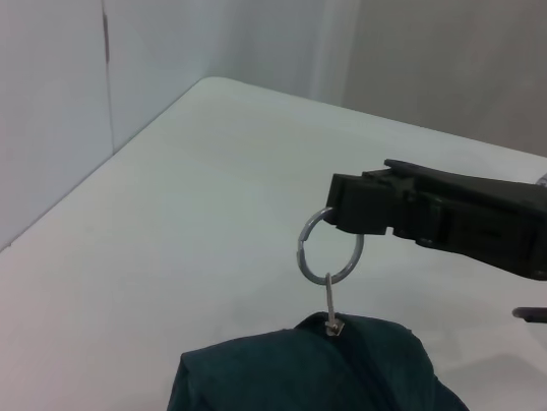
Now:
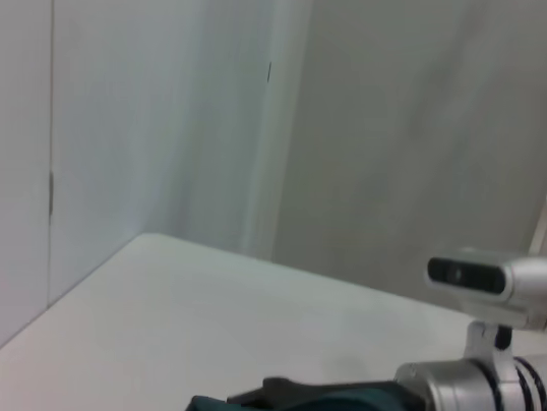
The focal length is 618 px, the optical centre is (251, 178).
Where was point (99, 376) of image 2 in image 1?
[166, 220]
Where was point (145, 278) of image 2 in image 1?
[210, 124]
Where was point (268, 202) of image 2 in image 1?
[340, 45]
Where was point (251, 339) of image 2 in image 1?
[319, 187]
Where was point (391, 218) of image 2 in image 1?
[474, 60]
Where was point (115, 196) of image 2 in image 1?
[175, 38]
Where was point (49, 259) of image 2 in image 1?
[110, 104]
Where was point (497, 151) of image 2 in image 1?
out of view
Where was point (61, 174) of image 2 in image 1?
[115, 12]
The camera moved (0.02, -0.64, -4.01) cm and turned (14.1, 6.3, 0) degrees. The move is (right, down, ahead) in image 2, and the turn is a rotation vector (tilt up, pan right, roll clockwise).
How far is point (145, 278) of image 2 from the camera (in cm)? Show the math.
Match in image 1: (210, 124)
Lens distortion: small
With the camera's turn undone = (210, 124) rotated by (-14.1, -6.3, 0) degrees = (140, 278)
Shift in x = 140 − 145 = -5 px, too small to triangulate
Estimated depth ≈ 73.6 cm
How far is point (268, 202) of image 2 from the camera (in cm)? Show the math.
Match in image 1: (340, 45)
Lens distortion: small
With the camera's turn undone = (340, 45) rotated by (-14.1, -6.3, 0) degrees = (270, 200)
Shift in x = 270 − 268 = 2 px, too small to triangulate
Estimated depth ≈ 150.8 cm
